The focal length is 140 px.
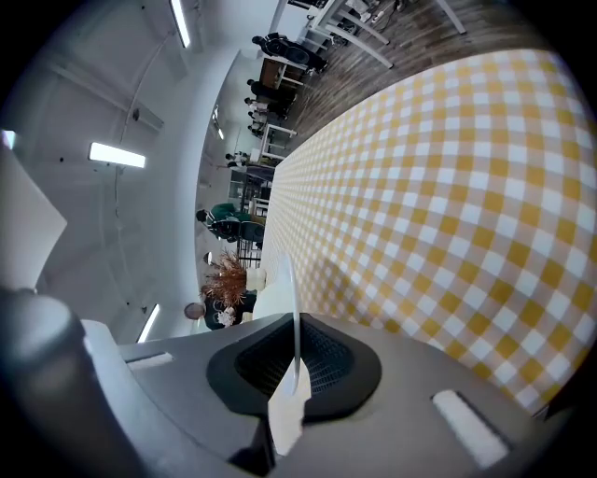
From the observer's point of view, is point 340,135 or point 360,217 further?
point 340,135

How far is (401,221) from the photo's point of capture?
8.9 centimetres

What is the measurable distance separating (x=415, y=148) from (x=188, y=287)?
454.7 centimetres

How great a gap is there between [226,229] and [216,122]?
478.0cm

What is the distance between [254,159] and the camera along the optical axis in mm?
3091

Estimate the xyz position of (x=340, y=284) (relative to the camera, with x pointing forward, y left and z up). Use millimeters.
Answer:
(148, -45, -47)

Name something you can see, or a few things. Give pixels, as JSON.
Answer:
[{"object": "plate", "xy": [292, 290]}]

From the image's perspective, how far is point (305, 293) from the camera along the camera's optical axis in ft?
0.73

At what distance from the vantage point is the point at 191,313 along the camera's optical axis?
4.288 feet

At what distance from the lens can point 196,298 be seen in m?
3.31

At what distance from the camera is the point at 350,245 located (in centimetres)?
13.9

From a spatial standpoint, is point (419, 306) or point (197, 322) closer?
point (419, 306)

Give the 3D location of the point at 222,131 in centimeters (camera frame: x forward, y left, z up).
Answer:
(430.1, 302.1, 434.6)

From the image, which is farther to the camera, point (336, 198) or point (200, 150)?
point (200, 150)

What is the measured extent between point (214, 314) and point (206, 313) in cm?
11.0

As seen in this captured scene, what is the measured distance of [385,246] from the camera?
0.329ft

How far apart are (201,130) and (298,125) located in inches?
87.02

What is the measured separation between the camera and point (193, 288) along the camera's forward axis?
126.55 inches
